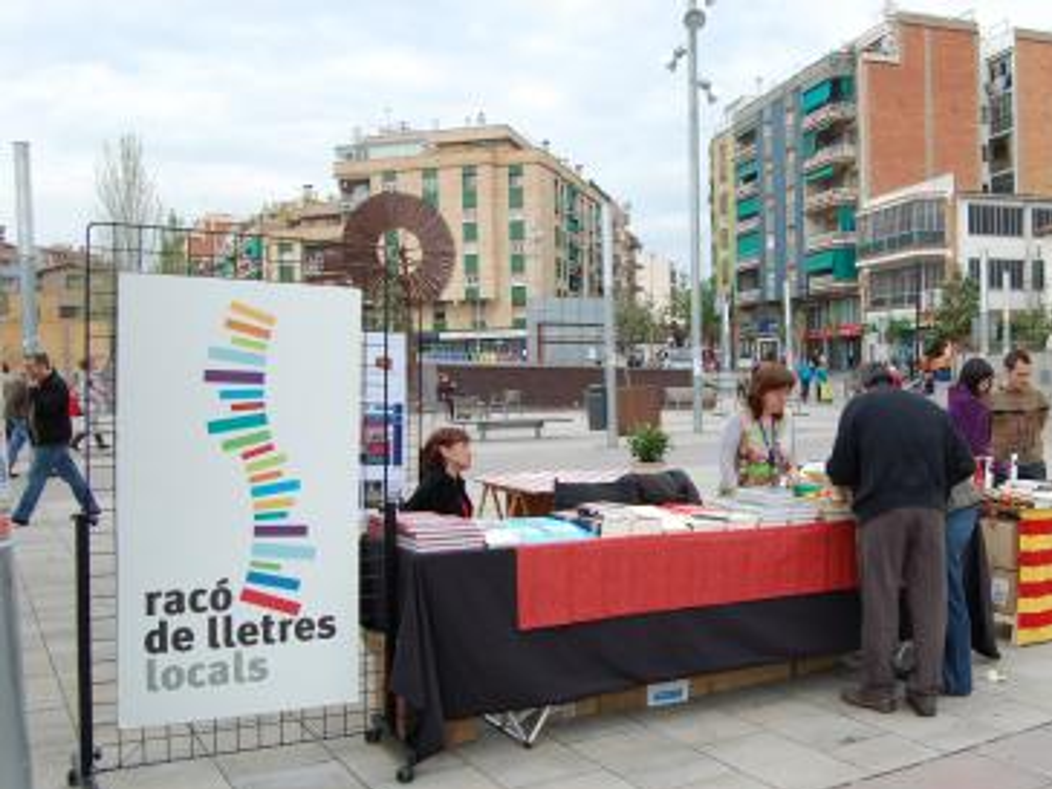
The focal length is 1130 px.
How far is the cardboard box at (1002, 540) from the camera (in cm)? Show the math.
Edge pixels: (999, 518), (999, 569)
Real size ≈ 30.6 cm
Size in the image = 569 − 518 = 51 px
Depth = focal length × real size ÷ size in the image = 1130 × 30.6 ÷ 51 = 678.0 cm
